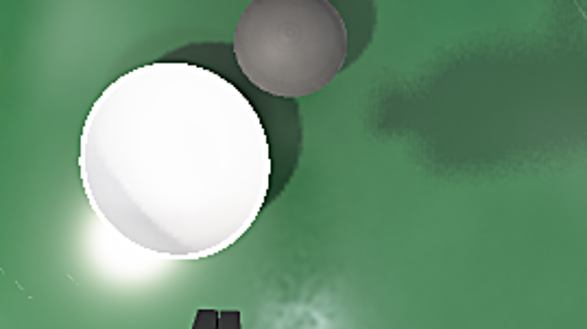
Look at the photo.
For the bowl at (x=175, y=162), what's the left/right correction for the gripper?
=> Left by 38 mm.
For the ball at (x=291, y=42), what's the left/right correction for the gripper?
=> Right by 26 mm.
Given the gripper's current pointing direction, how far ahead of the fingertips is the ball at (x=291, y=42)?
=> Approximately 91 mm.
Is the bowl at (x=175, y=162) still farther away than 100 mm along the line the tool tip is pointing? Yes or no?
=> Yes.
